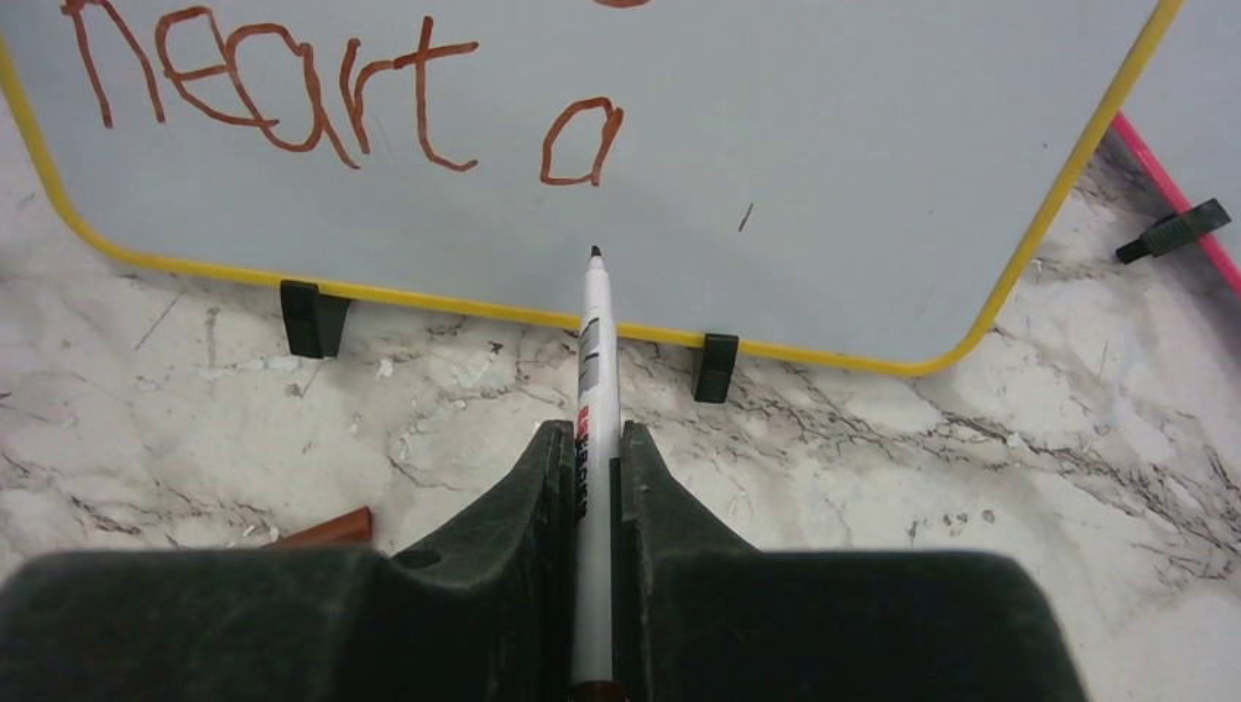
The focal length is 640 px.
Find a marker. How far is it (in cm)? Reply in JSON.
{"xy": [596, 439], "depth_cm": 12.9}
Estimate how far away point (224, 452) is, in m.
0.251
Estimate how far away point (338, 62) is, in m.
0.195
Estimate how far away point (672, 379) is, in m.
0.275
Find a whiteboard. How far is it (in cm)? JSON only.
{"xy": [824, 152], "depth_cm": 20.5}
